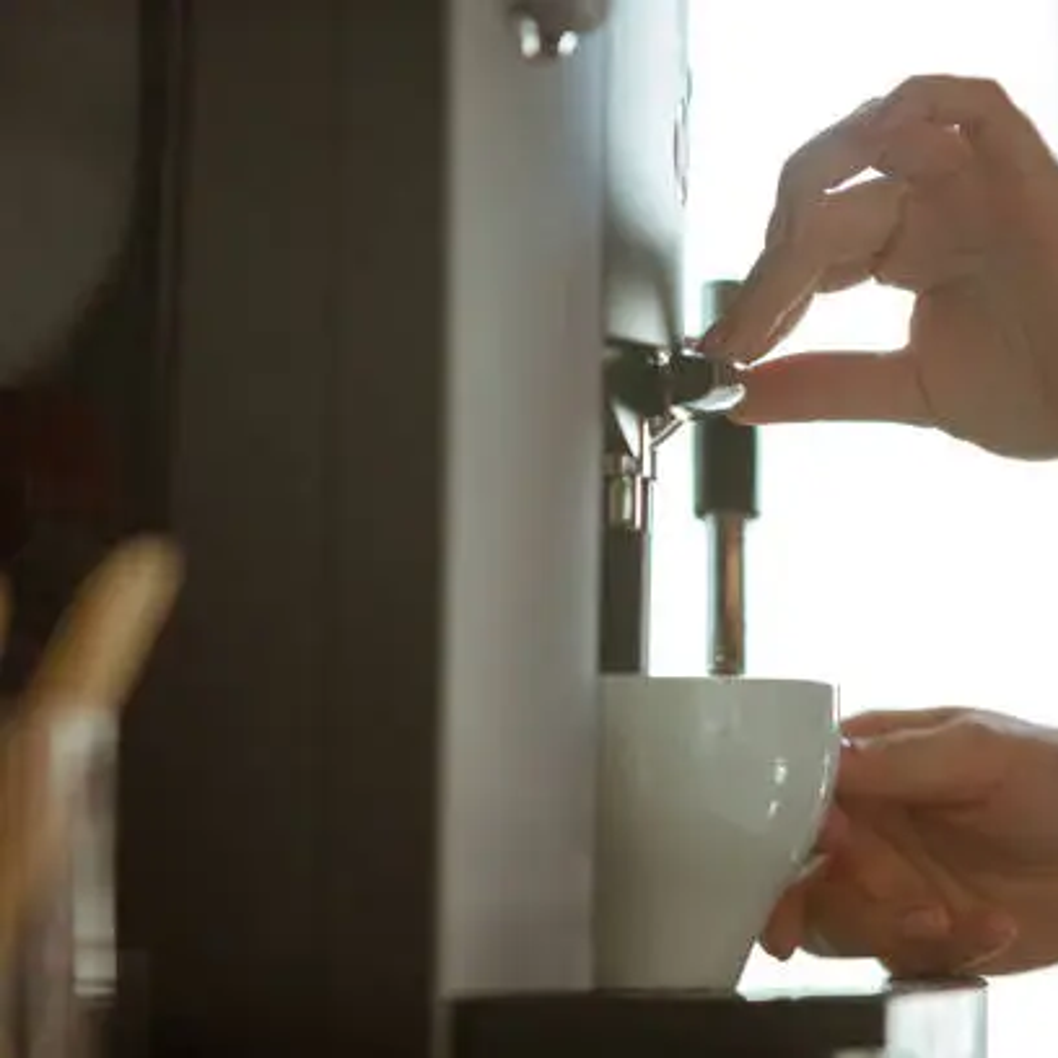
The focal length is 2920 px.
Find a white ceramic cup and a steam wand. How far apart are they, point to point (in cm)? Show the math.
White ceramic cup: pixel (704, 820), depth ≈ 71.7 cm
Steam wand: pixel (727, 514), depth ≈ 84.3 cm
Gap in the image plane ≈ 7.6 cm
Depth gap = 84.3 - 71.7 = 12.6 cm
Distance = √(gap in the image plane² + depth gap²) = √(7.6² + 12.6²) = 14.7 cm
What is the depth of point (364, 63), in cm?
63.8
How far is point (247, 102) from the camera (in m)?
0.65
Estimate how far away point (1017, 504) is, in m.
1.20
